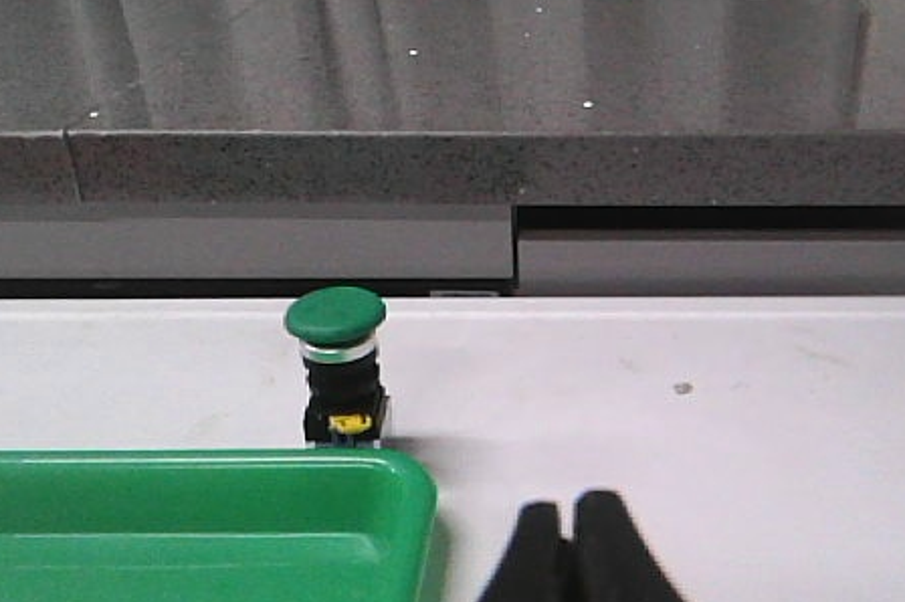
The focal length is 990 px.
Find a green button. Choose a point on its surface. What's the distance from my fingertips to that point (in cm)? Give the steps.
Where the fingertips would meet: at (586, 572), depth: about 11.7 cm
Green button: at (336, 314), depth: about 38.3 cm
Forward = object depth - fingertip depth = 38.3 - 11.7 = 26.6 cm
Right of the fingertips: about -9.0 cm
Down from the fingertips: about -2.6 cm
Distance = sqrt(forward^2 + right^2 + down^2) = sqrt(26.6^2 + (-9.0)^2 + (-2.6)^2) = 28.2 cm
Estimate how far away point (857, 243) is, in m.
0.547
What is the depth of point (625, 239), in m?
0.549
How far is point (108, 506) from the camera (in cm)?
38.6
